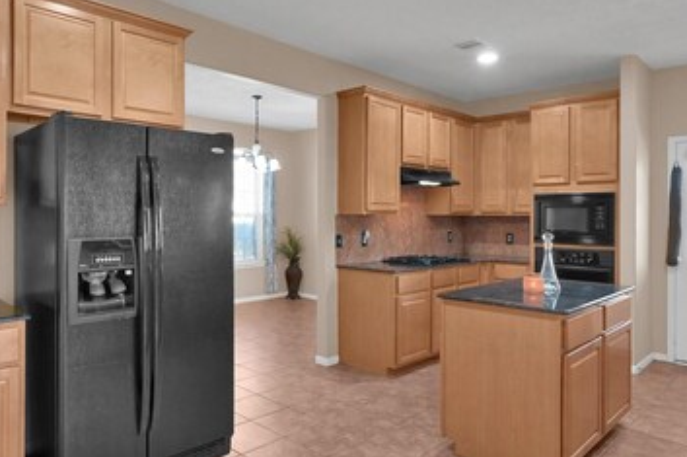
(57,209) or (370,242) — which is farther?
(370,242)

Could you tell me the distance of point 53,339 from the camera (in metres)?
2.26

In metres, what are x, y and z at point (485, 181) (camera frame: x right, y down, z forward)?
(1.55, -0.53, 6.04)

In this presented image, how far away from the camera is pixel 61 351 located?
7.29 ft

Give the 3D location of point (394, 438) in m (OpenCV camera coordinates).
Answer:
(0.29, 1.29, 3.28)

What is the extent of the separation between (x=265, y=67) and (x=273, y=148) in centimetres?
430

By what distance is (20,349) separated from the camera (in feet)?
7.22

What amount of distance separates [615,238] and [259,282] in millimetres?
5136

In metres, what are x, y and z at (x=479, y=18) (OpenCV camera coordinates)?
(0.95, -1.51, 3.83)

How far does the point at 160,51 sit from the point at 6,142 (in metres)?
0.97

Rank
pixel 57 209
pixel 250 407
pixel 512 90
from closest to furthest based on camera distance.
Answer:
pixel 57 209 → pixel 250 407 → pixel 512 90

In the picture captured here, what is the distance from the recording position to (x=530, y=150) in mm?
5572

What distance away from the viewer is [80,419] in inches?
89.5

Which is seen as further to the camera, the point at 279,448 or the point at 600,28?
the point at 600,28

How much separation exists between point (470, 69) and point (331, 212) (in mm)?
1943

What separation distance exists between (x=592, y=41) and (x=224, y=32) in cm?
293

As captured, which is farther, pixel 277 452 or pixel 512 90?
pixel 512 90

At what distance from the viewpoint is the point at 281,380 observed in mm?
4330

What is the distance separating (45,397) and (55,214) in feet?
2.83

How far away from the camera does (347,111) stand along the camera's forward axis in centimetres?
472

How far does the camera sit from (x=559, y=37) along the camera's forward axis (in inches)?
168

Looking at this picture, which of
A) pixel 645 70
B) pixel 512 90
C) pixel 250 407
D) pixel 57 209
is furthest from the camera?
pixel 512 90

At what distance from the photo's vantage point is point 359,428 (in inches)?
134
